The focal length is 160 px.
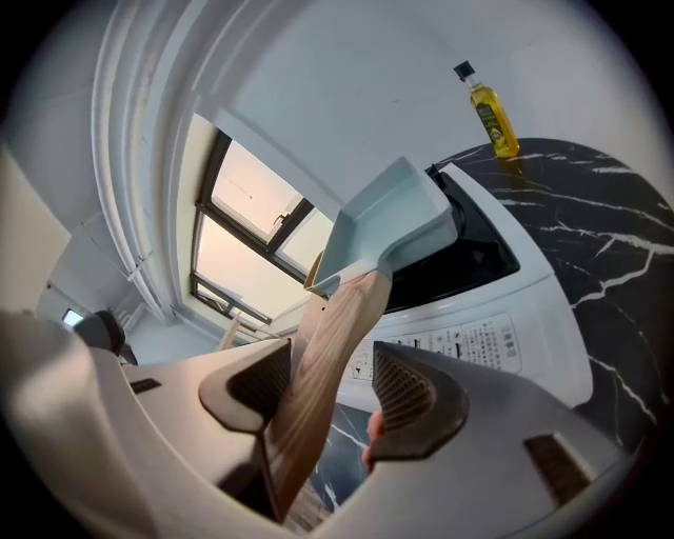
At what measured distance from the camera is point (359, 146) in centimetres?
65.0

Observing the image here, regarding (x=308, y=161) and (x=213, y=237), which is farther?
(x=213, y=237)

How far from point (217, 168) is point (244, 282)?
1.619 m

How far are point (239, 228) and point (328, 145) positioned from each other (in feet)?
4.014

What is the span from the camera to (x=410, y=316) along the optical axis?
0.135 metres

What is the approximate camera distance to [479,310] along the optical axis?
0.090 meters

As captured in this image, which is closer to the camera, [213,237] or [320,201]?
[320,201]

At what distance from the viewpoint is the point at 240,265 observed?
1921 millimetres

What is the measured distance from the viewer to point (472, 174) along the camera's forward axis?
0.260 meters

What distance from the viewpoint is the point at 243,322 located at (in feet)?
8.909

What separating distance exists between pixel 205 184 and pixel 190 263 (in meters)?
1.581

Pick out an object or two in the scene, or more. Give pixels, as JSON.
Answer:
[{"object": "handle", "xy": [331, 346]}]

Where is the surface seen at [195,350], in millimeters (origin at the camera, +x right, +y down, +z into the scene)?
(-3117, 1886, 2630)

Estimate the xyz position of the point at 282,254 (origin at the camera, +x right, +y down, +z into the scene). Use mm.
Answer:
(-567, -124, 1678)

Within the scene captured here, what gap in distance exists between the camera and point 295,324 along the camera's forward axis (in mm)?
2150

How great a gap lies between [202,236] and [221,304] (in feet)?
6.167

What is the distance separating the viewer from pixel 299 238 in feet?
4.897

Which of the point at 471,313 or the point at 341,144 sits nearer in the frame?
the point at 471,313
